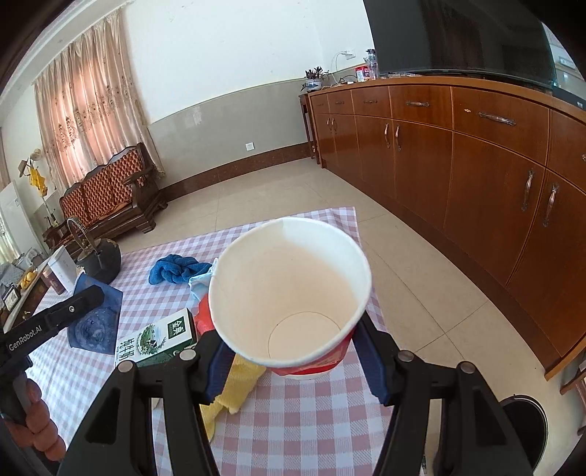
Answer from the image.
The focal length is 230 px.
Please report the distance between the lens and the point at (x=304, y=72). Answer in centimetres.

Looking through the camera, the point at (x=304, y=72) is about 192.3 centimeters away.

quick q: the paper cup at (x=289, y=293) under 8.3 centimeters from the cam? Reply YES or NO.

NO

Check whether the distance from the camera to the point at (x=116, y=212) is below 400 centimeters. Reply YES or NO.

YES

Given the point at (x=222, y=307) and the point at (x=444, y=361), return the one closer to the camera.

Between the point at (x=222, y=307) and the point at (x=444, y=361), the one more in the foreground is the point at (x=222, y=307).

